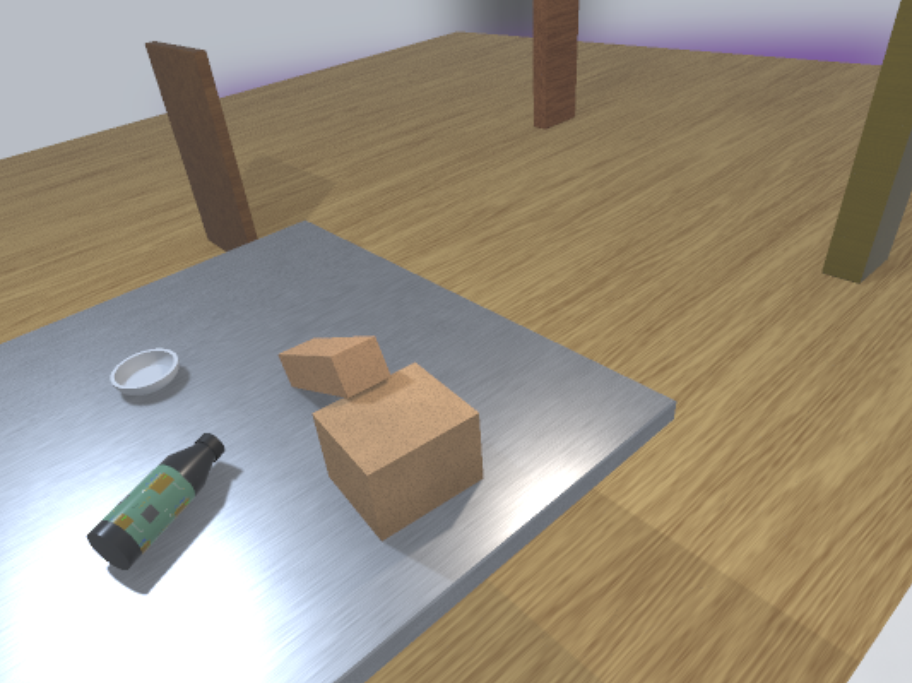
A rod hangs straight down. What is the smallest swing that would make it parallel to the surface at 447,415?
90 degrees
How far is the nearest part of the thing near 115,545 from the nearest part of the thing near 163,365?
14.9 cm
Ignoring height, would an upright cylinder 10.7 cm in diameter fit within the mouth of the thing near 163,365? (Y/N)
N
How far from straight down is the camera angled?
55 degrees
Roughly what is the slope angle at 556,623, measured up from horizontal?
0 degrees
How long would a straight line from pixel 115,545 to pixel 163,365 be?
33.4 cm
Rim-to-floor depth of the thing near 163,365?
1.7 cm
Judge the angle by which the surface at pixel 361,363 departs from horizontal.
62 degrees
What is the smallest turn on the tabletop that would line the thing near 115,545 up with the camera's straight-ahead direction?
25 degrees
